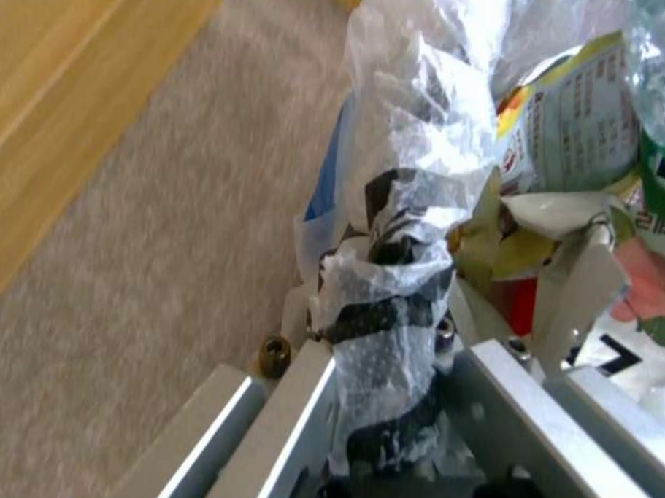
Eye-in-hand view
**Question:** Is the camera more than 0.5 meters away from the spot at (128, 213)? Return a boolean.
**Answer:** false

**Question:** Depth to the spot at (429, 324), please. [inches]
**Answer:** approx. 3.8 inches

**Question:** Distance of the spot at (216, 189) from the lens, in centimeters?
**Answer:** approx. 34.1 centimeters

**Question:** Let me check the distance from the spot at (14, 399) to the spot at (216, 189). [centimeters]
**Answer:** approx. 20.4 centimeters

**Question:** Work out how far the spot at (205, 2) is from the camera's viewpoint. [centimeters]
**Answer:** approx. 34.8 centimeters

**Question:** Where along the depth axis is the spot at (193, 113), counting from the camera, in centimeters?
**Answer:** approx. 34.8 centimeters

